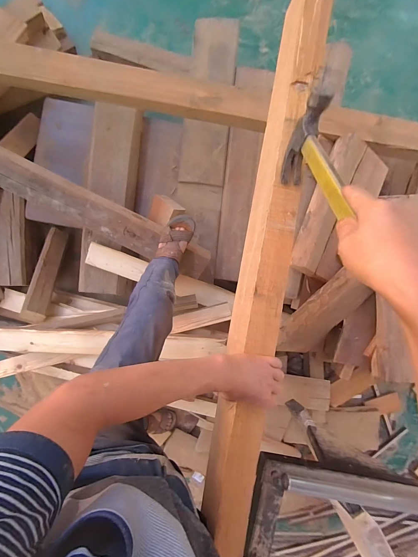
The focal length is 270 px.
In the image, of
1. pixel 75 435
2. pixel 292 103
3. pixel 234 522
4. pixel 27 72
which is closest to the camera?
pixel 75 435

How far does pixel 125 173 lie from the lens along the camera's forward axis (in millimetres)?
1162

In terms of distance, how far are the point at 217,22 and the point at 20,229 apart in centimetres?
122.0

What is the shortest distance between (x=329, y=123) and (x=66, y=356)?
1368 mm

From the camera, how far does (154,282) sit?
66.4 centimetres

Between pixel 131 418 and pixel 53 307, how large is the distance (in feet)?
3.113

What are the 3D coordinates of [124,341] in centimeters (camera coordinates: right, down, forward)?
(-17.8, 13.2, 51.4)

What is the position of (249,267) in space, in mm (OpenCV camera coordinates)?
(76, -17, 572)

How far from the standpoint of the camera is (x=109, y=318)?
973mm

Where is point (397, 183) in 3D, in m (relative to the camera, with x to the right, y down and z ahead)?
(0.824, -0.411, 1.357)

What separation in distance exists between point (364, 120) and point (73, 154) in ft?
4.037

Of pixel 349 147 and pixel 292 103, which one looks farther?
pixel 349 147

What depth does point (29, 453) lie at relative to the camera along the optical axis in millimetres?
198

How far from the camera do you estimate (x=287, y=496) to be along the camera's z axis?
4.628ft

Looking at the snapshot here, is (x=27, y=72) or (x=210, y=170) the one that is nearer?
(x=27, y=72)

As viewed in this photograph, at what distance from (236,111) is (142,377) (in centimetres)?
98.2

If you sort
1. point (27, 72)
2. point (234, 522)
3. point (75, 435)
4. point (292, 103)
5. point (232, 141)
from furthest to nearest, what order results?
point (232, 141) → point (27, 72) → point (292, 103) → point (234, 522) → point (75, 435)

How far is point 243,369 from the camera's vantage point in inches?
17.32

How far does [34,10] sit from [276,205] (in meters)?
1.458

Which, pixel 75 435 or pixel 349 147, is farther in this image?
pixel 349 147

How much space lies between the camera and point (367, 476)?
0.710 metres

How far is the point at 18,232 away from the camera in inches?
42.75

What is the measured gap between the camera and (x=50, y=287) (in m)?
1.072
